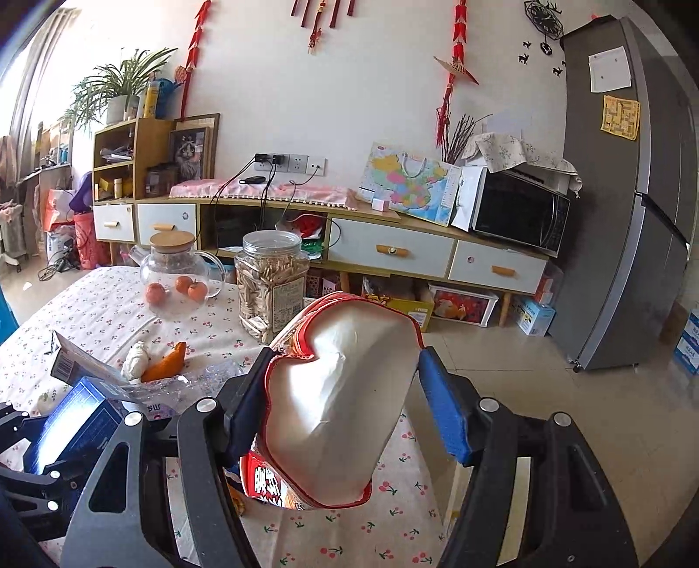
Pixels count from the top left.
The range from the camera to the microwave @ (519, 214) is 86 centimetres.
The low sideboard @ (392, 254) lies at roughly 100 centimetres from the camera.
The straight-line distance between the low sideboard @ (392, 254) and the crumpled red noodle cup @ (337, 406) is 94 centimetres.
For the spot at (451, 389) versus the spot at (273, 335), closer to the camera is the spot at (451, 389).
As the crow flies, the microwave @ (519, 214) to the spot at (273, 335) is 97 centimetres.
